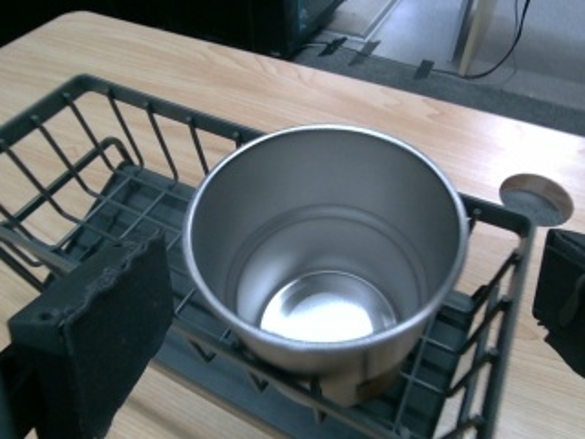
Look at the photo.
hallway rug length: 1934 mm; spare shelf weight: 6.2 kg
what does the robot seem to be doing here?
it seems to be picking up a metal cup from a wire rack or placing it there.
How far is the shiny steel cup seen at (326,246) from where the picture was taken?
16.7 cm.
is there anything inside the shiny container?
no, it looks empty.
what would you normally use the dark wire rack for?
holding or drying dishes
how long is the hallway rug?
the hallway rug is 1934 mm long.
